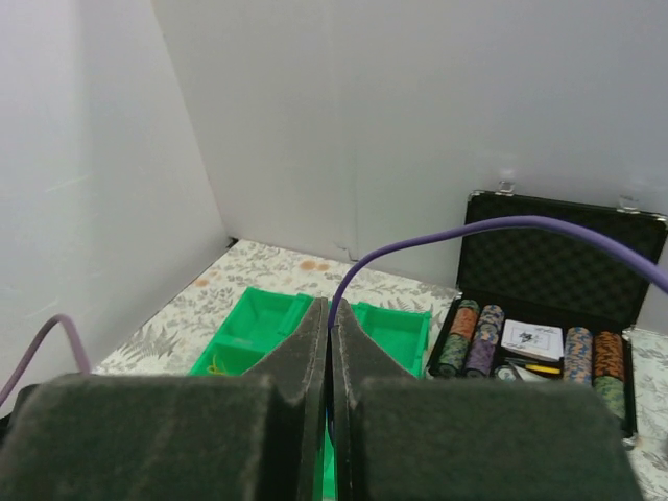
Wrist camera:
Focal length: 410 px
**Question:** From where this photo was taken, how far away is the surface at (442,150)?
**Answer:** 74.3cm.

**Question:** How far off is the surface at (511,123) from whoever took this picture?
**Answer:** 66.5cm.

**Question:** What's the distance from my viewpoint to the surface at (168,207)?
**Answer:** 95.8cm.

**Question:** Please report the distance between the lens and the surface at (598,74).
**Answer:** 57.6cm.

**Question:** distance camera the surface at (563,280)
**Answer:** 71.9cm.

